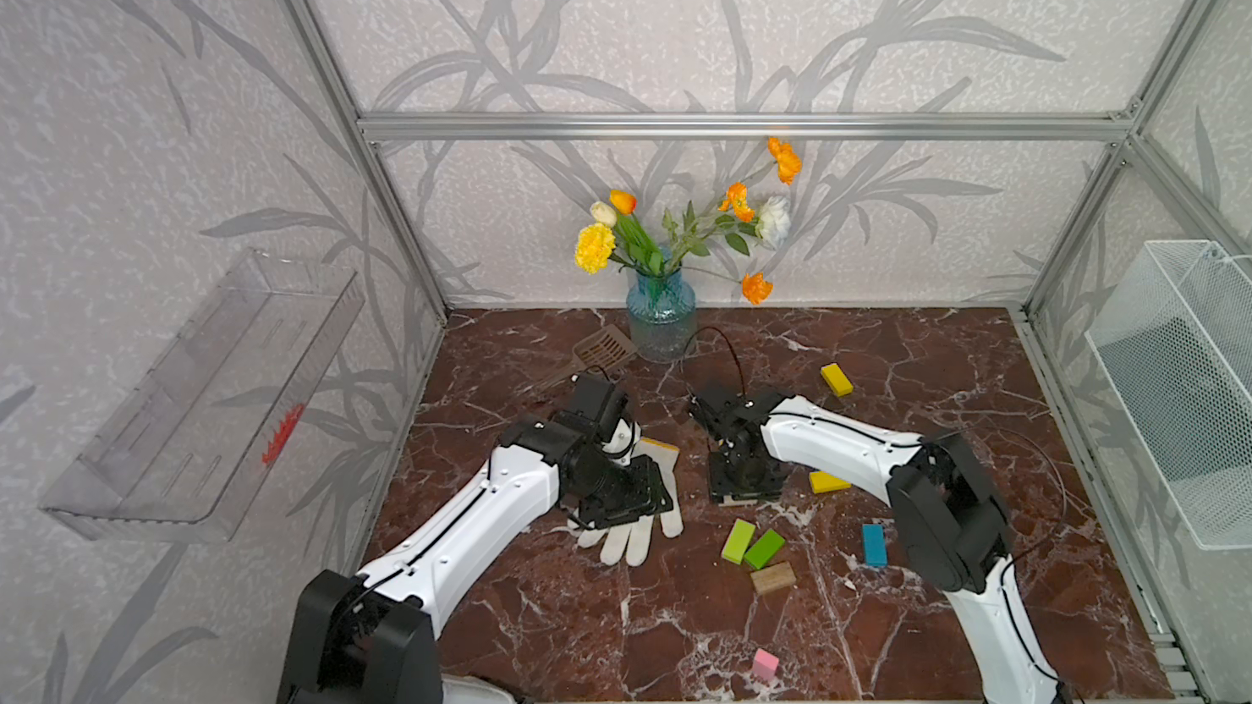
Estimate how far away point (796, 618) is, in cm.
85.5
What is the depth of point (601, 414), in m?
0.69
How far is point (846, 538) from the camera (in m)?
0.93
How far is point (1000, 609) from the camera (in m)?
0.59
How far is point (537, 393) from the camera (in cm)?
109.4
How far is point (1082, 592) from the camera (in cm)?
87.8
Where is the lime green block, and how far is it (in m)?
(741, 533), 0.925 m
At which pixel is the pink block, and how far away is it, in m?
(765, 663), 0.768 m
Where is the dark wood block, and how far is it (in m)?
(778, 576), 0.882 m
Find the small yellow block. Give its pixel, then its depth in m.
(831, 371), 1.127 m
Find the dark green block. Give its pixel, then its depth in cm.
(763, 552), 90.7 cm
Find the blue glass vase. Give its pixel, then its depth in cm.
(671, 343), 116.8 cm
